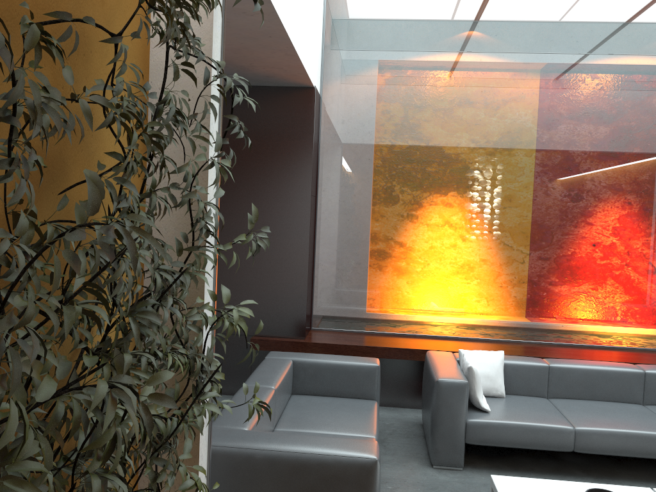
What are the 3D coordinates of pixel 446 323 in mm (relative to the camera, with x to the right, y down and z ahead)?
(1214, 795, 5805)

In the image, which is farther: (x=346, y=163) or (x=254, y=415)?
(x=346, y=163)

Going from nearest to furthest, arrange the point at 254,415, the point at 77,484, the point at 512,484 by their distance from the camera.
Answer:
the point at 77,484 < the point at 254,415 < the point at 512,484

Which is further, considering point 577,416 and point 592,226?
point 592,226

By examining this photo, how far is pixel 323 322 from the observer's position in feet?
19.4

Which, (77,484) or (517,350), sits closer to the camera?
(77,484)

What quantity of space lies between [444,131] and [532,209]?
46.2 inches

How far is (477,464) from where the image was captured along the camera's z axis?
423cm

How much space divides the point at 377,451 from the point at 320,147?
3.68 m

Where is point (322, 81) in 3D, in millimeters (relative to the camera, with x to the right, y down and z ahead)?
(-56, -1683, 5795)

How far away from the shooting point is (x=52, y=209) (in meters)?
1.61

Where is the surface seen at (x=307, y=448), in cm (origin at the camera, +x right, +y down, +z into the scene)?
(-10, 98, 276)

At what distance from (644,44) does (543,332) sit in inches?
117

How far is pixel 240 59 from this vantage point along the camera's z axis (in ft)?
14.8

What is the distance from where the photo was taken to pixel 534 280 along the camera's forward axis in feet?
18.7

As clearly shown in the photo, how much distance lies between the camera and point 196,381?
6.30 ft

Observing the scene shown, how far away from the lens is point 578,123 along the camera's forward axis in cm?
560

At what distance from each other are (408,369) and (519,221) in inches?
73.0

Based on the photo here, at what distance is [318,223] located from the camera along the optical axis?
5878 millimetres

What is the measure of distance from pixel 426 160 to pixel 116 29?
13.7 feet

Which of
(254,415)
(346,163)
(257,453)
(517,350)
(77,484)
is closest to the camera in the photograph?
(77,484)

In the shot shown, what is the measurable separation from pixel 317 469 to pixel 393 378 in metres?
2.80

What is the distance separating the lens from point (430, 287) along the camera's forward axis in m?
5.80
